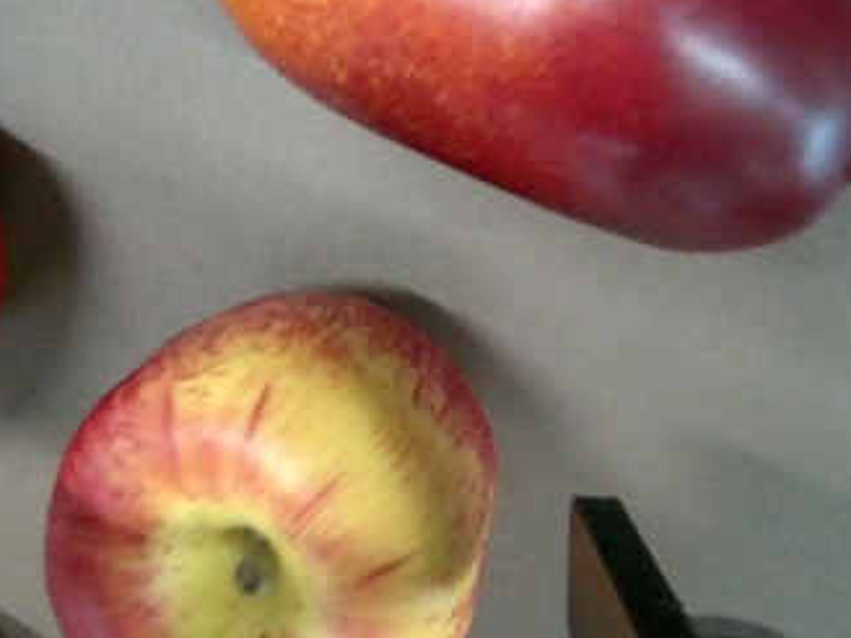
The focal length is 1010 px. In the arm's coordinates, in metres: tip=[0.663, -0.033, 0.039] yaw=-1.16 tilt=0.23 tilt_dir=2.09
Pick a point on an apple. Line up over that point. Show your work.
Apple: at (265, 535)
Going straight down, the gripper lands at: (272, 551)
Error right in the picture ~ 0.005 m
Error up in the picture ~ 0.011 m
Picture right, in the arm's axes = (cos(yaw), sin(yaw)) = (cos(-1.16), sin(-1.16)) = (0.399, -0.917)
Picture up, in the arm's axes = (-sin(yaw), cos(yaw)) = (0.917, 0.399)
Move = error right * picture right + error up * picture up = 0.005 * (0.399, -0.917) + 0.011 * (0.917, 0.399) = (0.012, 0.000) m
Target = tip + move = (0.663, -0.033) + (0.012, 0.000) = (0.675, -0.033) m
Length of the move = sqrt(0.012**2 + 0.000**2) = 0.012 m
Lined up already (within 0.02 m)? 0.012 < 0.02, so yes
